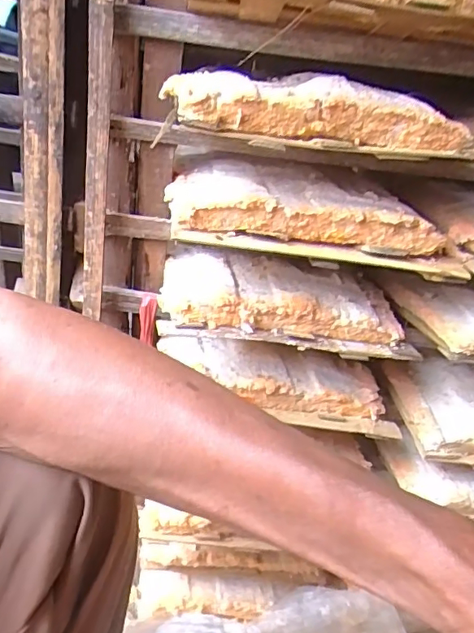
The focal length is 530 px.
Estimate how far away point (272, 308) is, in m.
0.473
